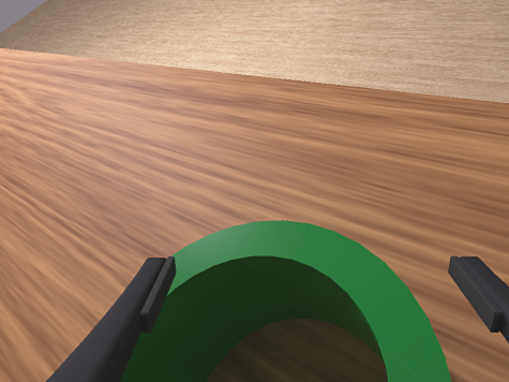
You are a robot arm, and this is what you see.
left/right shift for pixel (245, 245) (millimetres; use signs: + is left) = 20
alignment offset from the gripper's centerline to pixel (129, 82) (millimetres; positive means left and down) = (143, -24)
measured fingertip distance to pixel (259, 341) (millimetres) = 54
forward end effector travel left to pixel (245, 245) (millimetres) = 7
